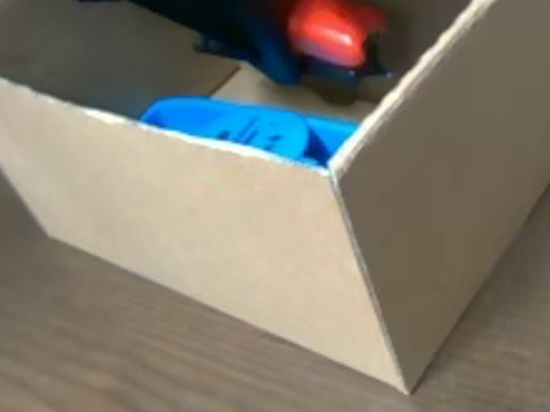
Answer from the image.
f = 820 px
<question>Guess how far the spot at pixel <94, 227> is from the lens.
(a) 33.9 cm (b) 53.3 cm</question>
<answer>a</answer>
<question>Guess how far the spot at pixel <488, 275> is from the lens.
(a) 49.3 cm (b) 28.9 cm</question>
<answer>b</answer>
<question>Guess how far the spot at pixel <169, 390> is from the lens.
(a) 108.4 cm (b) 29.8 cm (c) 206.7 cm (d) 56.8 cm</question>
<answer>b</answer>
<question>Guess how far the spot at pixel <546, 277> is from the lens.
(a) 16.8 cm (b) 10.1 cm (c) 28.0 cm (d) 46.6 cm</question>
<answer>c</answer>
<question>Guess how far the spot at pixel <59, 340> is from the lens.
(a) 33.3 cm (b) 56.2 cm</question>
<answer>a</answer>
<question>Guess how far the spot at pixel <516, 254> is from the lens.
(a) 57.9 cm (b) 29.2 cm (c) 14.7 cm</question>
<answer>b</answer>
